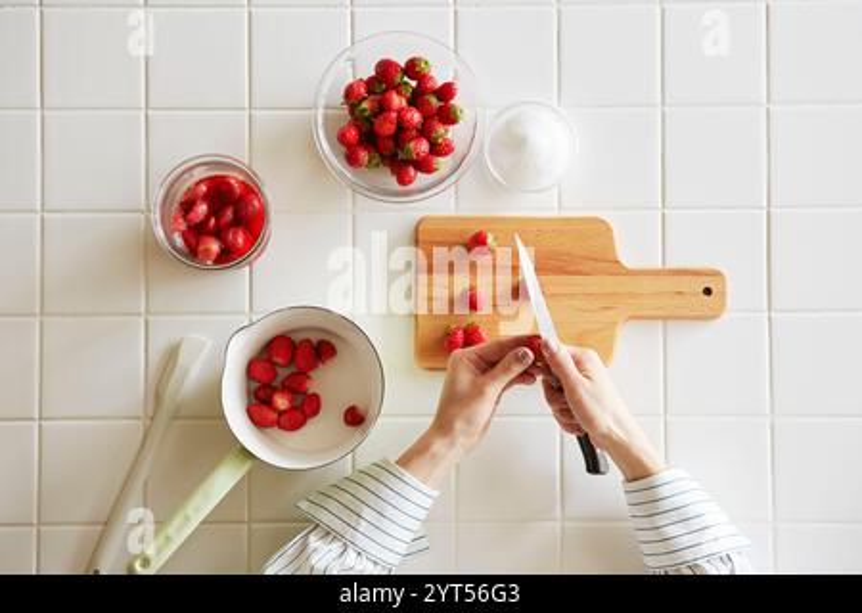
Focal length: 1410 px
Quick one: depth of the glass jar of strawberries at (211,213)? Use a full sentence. From the viewpoint of this photo, the glass jar of strawberries at (211,213) is 1.28 meters away.
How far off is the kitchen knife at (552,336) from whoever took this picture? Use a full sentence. In camera coordinates, the kitchen knife at (552,336) has a depth of 1.26 meters.
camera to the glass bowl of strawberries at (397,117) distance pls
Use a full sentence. The range from the camera to the glass bowl of strawberries at (397,117) is 1.27 meters.
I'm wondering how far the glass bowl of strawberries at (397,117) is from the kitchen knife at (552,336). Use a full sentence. The 3D distance between the kitchen knife at (552,336) and the glass bowl of strawberries at (397,117) comes to 0.24 meters.
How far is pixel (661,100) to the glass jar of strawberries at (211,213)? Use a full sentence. The 3D distance between pixel (661,100) and the glass jar of strawberries at (211,213) comes to 0.43 meters.
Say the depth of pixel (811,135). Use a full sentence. Looking through the camera, pixel (811,135) is about 1.34 meters away.
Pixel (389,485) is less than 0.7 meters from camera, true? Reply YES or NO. NO.
